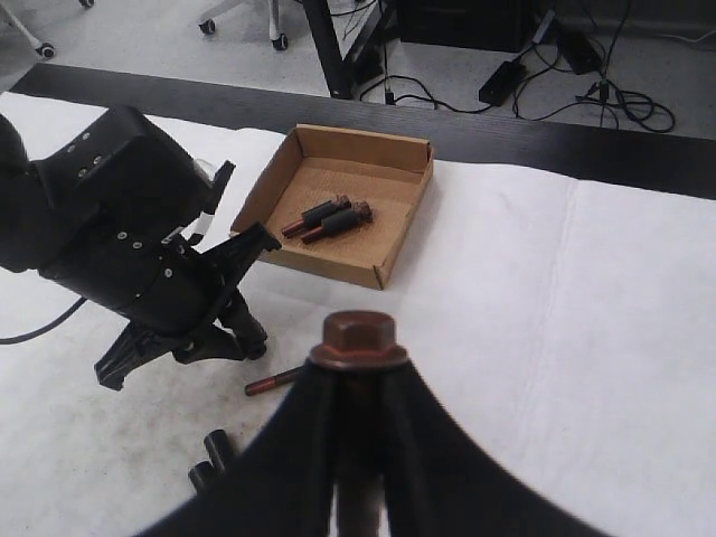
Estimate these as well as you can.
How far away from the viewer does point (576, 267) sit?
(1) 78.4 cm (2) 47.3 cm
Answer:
2
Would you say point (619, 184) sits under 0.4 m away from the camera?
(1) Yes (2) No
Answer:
2
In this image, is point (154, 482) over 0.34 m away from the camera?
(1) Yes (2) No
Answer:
1
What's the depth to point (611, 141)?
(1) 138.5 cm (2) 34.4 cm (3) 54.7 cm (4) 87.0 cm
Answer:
3
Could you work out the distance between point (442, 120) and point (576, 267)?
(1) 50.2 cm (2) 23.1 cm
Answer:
2
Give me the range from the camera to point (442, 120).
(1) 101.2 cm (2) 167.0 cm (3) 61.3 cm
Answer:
3
